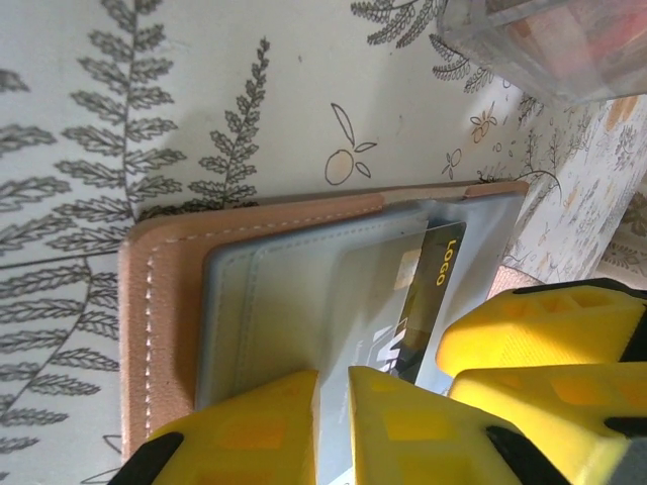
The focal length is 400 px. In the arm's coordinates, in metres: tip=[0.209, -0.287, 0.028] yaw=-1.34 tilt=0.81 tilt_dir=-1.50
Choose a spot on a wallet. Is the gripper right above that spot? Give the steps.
Wallet: pixel (165, 250)
Where the gripper would land: (320, 376)
Error right in the picture ≈ -0.026 m
Error up in the picture ≈ 0.047 m
Picture right, in the arm's axes = (cos(yaw), sin(yaw)) = (cos(-1.34), sin(-1.34)) = (0.229, -0.973)
Picture up, in the arm's axes = (-sin(yaw), cos(yaw)) = (0.973, 0.229)
Move = error right × picture right + error up × picture up = -0.026 × (0.229, -0.973) + 0.047 × (0.973, 0.229) = (0.040, 0.036) m
Goal = tip + move = (0.209, -0.287) + (0.040, 0.036) = (0.249, -0.251) m
Length of the move = √(0.040² + 0.036²) = 0.054 m
Lined up (within 0.02 m)? 0.054 ≥ 0.02, so no
